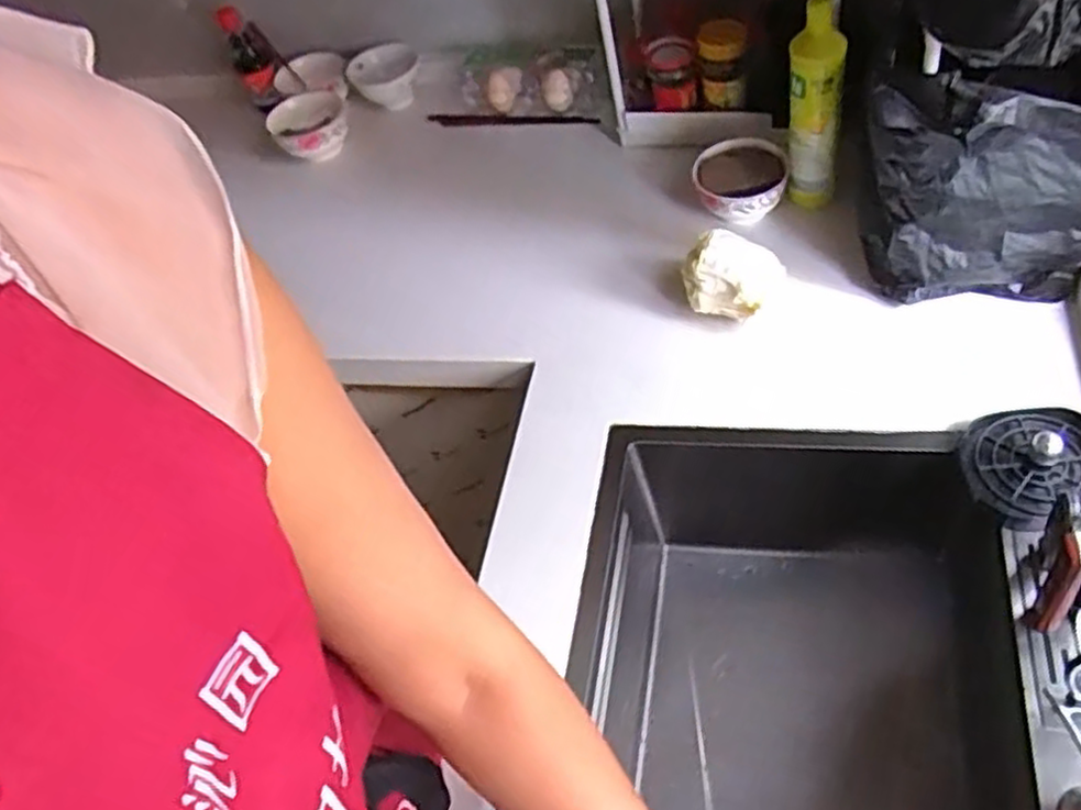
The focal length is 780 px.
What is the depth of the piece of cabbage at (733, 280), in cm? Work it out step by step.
Edges: (681, 273), (786, 273)
Actual span ~ 11.7 cm
Span in pixels = 786 - 681 = 105 px
Distance = focal length * actual span / span in pixels = 780 * 11.7 / 105 = 86.9 cm
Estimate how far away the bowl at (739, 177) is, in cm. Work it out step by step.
Edges: (691, 180), (787, 180)
Actual span ~ 12.1 cm
Span in pixels = 787 - 691 = 96 px
Distance = focal length * actual span / span in pixels = 780 * 12.1 / 96 = 98.3 cm
